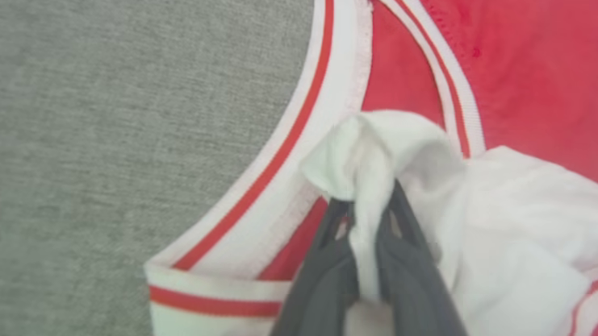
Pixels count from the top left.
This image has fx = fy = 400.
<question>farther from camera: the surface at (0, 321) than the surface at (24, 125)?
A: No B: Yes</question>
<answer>A</answer>
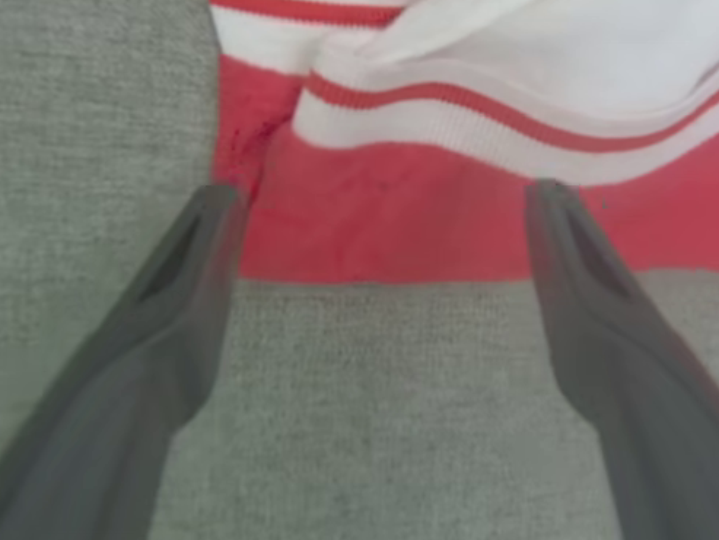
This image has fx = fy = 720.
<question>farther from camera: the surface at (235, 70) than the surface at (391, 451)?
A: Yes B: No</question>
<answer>B</answer>
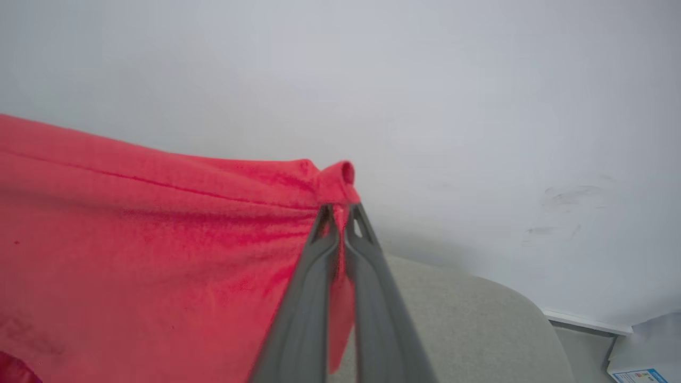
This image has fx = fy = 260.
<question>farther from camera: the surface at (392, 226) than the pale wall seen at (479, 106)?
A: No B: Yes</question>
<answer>B</answer>
